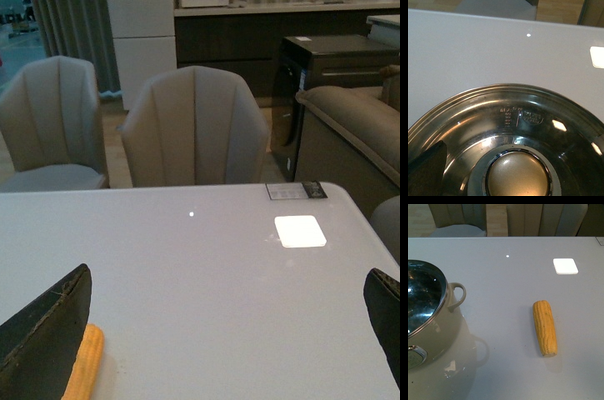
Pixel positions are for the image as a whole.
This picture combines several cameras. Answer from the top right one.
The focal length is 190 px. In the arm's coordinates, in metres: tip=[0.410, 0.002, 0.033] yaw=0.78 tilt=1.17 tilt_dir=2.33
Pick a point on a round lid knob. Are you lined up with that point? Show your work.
Round lid knob: pixel (517, 183)
Spot straight below the gripper: (520, 160)
Gap right in the picture ≈ -0.003 m
Gap up in the picture ≈ -0.013 m
Picture right, in the arm's axes = (cos(yaw), sin(yaw)) = (cos(0.78), sin(0.78)) = (0.711, 0.703)
Picture up, in the arm's axes = (-sin(yaw), cos(yaw)) = (-0.703, 0.711)
Move = gap right × picture right + gap up × picture up = -0.003 × (0.711, 0.703) + (-0.013) × (-0.703, 0.711) = (0.007, -0.011) m
Target = tip + move = (0.410, 0.002) + (0.007, -0.011) = (0.417, -0.009) m
Distance to move = √(0.007² + (-0.011)²) = 0.013 m
Lined up (within 0.02 m)? 0.013 < 0.02, so yes
